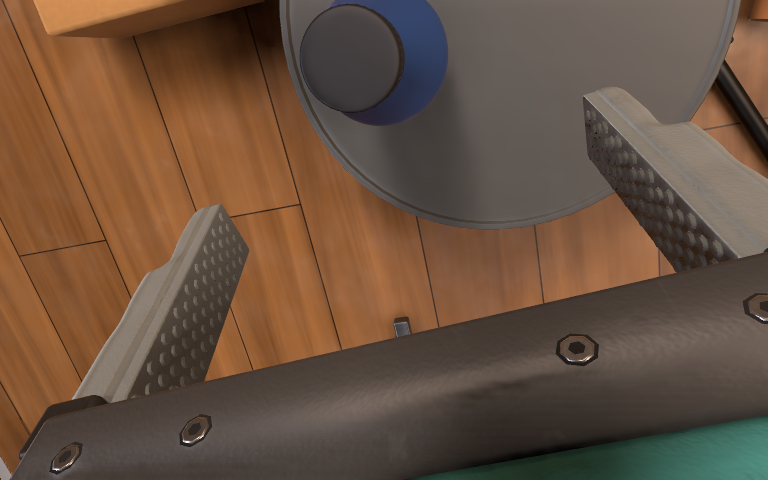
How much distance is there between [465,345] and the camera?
6.3 cm

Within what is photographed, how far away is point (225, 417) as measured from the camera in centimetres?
6.7

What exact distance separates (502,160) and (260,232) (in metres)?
0.295

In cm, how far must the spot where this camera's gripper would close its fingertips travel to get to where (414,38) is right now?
6.9

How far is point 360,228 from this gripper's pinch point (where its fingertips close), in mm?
386

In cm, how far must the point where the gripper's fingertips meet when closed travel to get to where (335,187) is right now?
37.7

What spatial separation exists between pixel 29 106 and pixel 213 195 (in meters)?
0.213

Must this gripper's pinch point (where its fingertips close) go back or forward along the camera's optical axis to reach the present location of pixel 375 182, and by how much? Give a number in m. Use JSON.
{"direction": "forward", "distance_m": 0.232}

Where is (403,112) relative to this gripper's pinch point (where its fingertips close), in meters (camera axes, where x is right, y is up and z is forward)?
(0.004, 0.036, 0.060)

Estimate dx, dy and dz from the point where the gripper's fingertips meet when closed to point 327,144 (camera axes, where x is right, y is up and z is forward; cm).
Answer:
(-4.8, 5.4, 22.4)

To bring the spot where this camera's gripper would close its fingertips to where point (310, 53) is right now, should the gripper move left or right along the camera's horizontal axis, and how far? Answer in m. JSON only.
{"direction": "left", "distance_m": 0.026}

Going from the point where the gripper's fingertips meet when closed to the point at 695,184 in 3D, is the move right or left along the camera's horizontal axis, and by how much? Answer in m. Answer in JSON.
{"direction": "right", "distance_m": 0.054}

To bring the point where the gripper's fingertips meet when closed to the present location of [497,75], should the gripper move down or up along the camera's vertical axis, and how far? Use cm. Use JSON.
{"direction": "up", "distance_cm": 9.7}

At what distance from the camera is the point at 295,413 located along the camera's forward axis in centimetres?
6.3

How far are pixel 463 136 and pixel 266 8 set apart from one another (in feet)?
0.801

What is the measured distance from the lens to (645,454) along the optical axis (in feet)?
0.152

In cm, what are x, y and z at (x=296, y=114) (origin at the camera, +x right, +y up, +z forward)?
(-8.9, 12.7, 49.9)

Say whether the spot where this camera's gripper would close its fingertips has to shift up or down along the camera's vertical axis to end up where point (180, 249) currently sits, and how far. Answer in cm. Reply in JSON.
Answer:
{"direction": "down", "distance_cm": 2.1}

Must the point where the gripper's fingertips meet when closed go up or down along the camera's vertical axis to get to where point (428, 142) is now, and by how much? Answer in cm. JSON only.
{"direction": "up", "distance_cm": 5.4}

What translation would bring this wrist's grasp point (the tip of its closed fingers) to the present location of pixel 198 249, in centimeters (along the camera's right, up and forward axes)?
(-5.6, -2.1, -1.6)
